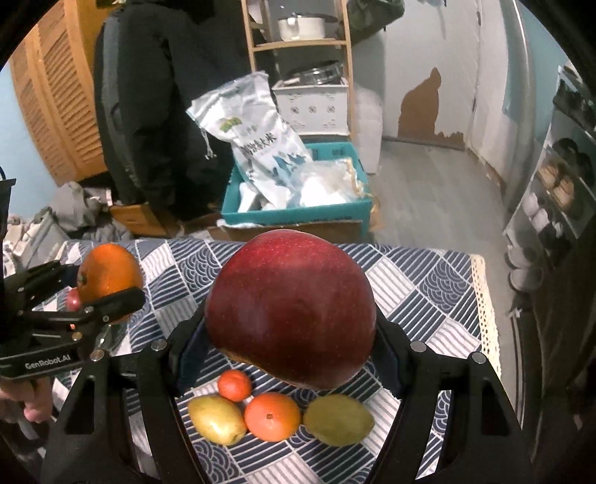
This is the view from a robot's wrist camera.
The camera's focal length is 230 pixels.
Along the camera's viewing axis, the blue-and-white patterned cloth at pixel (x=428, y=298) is 30 centimetres out.
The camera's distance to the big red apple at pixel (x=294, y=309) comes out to 8 centimetres.
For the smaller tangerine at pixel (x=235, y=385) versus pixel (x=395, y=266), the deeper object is pixel (x=395, y=266).
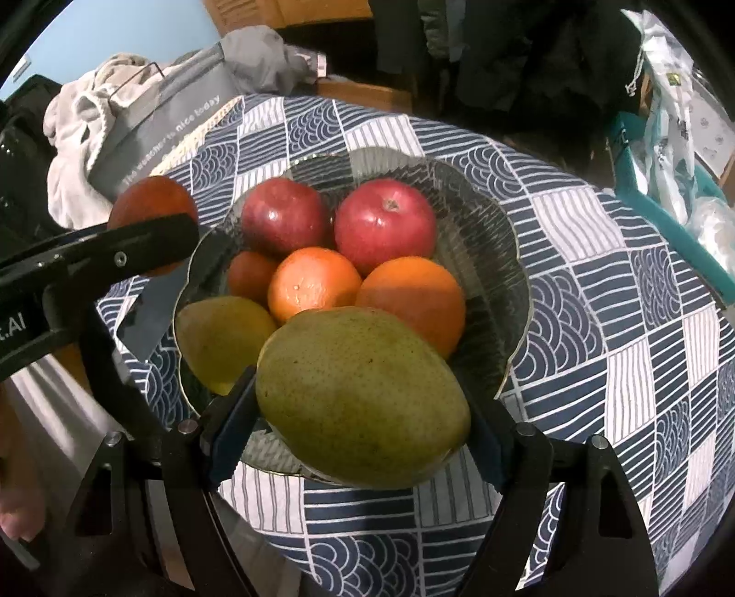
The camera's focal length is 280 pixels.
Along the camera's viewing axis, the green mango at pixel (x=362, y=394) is 8 centimetres out.
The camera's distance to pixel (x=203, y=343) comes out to 15 centimetres.
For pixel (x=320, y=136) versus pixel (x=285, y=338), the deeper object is pixel (x=320, y=136).
